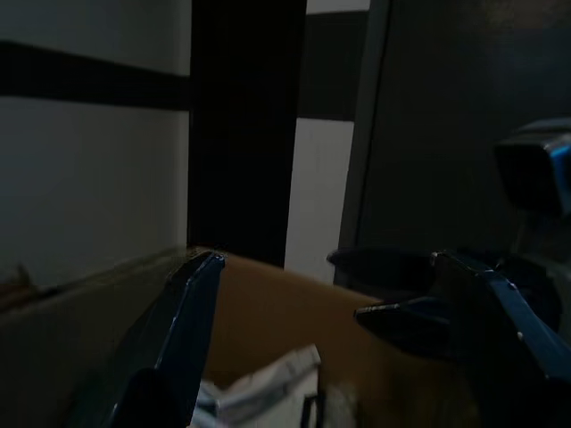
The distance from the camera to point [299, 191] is 918 millimetres.
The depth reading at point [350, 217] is 942 millimetres.
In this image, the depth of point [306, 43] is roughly 856 millimetres.
